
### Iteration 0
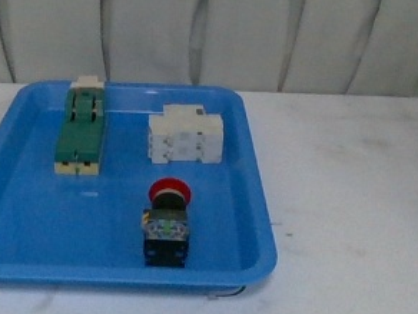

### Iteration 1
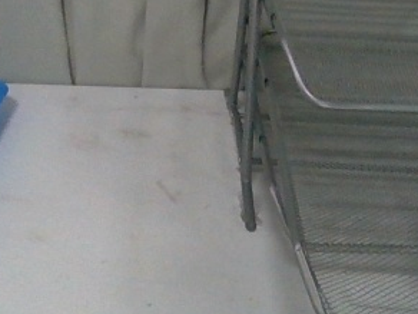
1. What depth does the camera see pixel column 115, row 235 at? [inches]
19.7
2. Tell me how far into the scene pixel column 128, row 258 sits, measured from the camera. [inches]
18.8
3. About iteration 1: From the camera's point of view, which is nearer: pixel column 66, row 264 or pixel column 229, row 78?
pixel column 66, row 264
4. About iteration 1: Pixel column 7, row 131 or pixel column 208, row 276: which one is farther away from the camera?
pixel column 7, row 131
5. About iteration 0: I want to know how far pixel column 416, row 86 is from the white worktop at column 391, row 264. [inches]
13.4
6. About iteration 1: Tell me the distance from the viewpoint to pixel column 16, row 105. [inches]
27.5
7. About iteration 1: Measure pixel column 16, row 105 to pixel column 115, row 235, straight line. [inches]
11.2
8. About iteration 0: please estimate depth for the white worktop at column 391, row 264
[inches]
19.5
